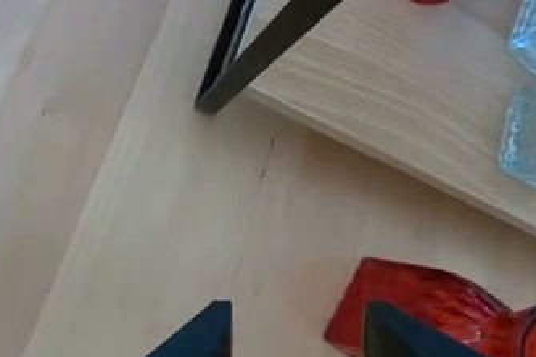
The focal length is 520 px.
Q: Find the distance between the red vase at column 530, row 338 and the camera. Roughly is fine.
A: around 19 cm
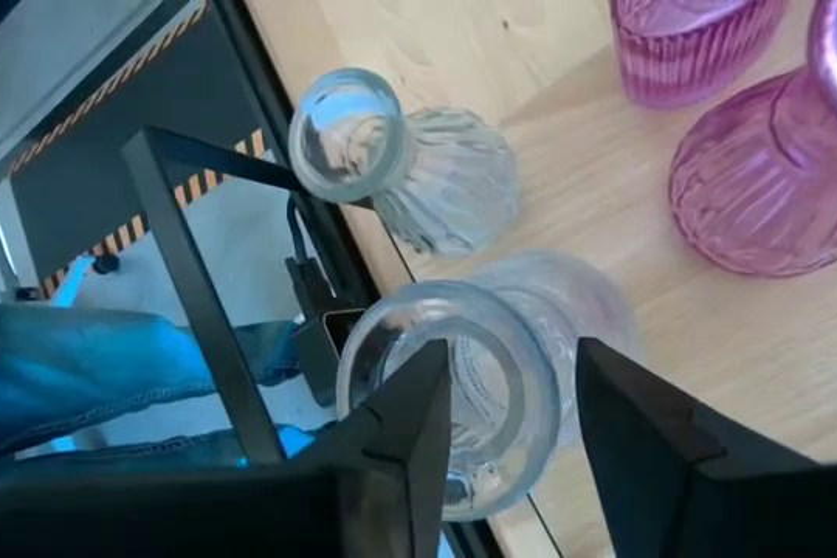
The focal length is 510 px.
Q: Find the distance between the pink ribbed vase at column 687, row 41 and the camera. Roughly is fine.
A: around 15 cm
